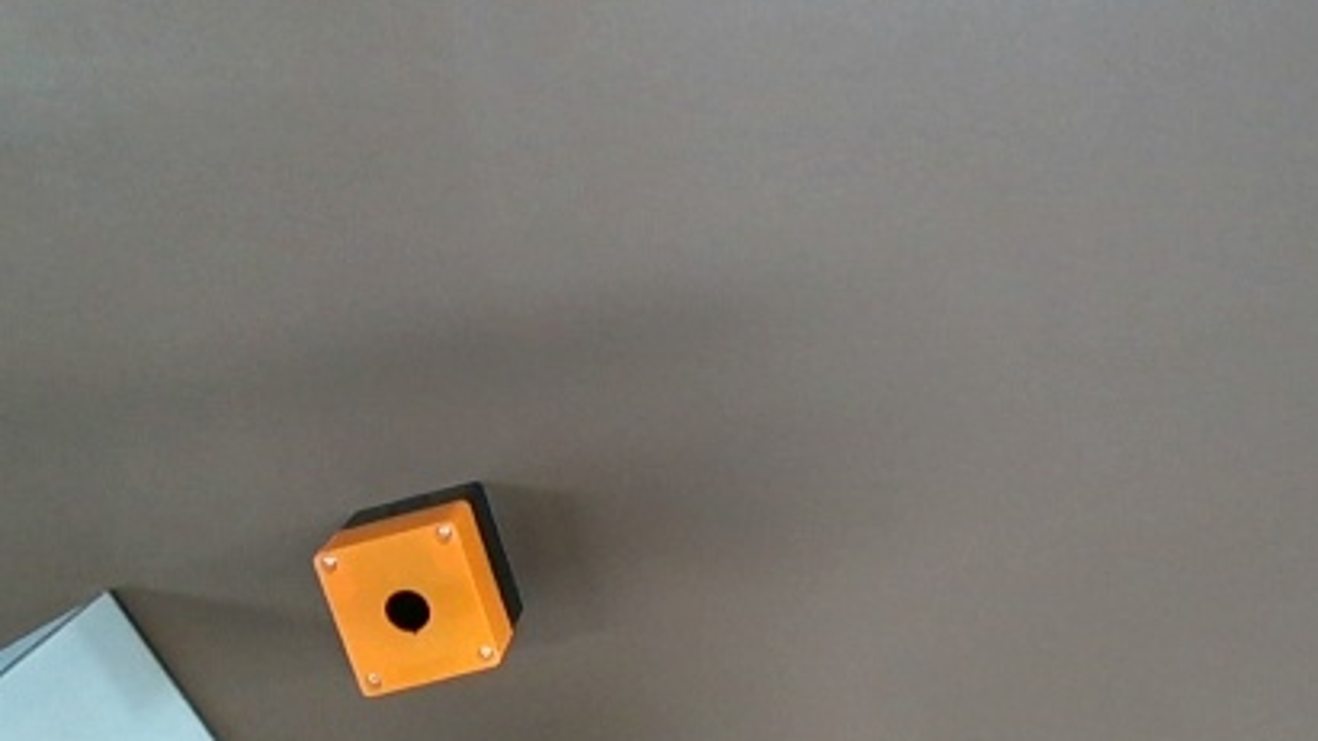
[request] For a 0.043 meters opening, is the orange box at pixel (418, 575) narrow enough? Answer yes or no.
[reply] No
